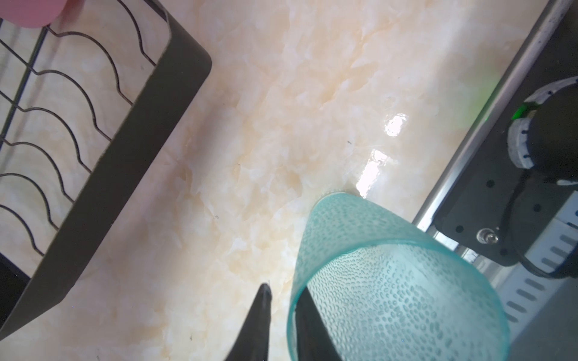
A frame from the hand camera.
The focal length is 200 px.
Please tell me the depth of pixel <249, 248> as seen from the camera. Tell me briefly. Approximately 203 mm.
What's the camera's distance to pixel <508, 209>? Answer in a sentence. It's about 166 mm away.
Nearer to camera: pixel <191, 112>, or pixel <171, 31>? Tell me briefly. Looks like pixel <171, 31>.
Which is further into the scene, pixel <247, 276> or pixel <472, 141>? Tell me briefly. Farther: pixel <247, 276>
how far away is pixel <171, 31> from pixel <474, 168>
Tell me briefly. Approximately 232 mm.
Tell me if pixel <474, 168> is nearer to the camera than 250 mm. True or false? true
